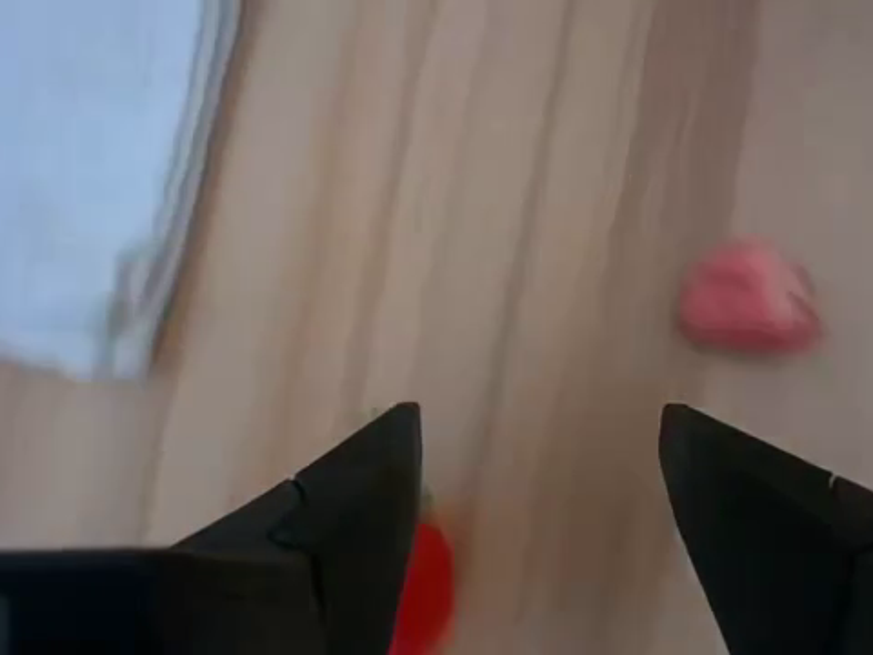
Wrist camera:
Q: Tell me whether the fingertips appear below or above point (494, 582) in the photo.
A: Above
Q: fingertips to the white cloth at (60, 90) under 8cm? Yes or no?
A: No
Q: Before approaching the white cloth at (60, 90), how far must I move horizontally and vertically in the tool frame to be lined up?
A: Left by 14.9cm, up by 6.5cm
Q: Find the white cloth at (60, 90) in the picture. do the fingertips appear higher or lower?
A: Lower
